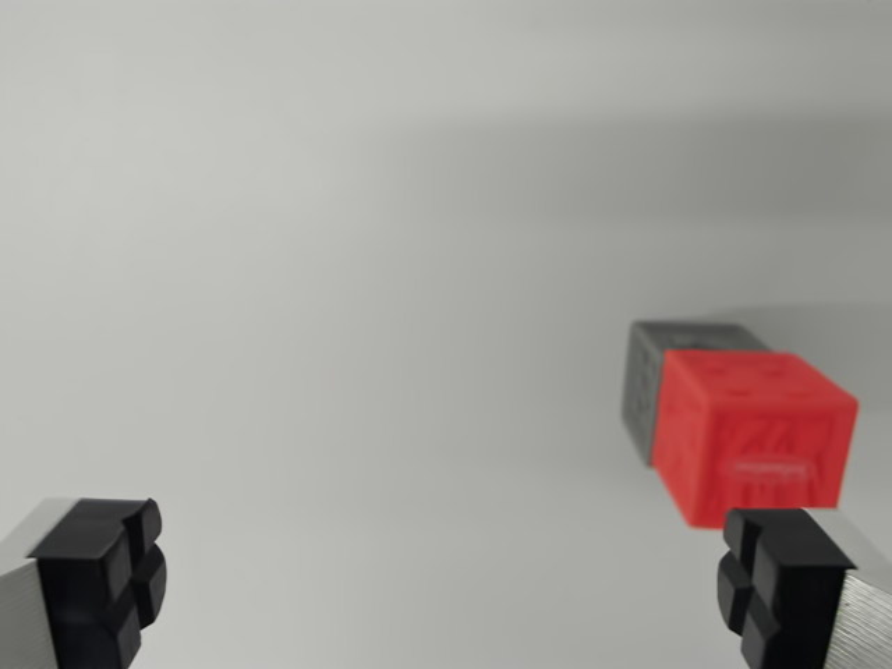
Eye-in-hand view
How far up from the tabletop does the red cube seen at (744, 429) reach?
Its top is 10.7 cm up.

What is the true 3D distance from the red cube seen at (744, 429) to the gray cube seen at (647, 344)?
My estimate is 8.0 cm.

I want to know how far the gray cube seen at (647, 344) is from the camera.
The gray cube seen at (647, 344) sits about 33.2 cm away.

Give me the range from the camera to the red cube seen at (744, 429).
Close to 25.9 cm.

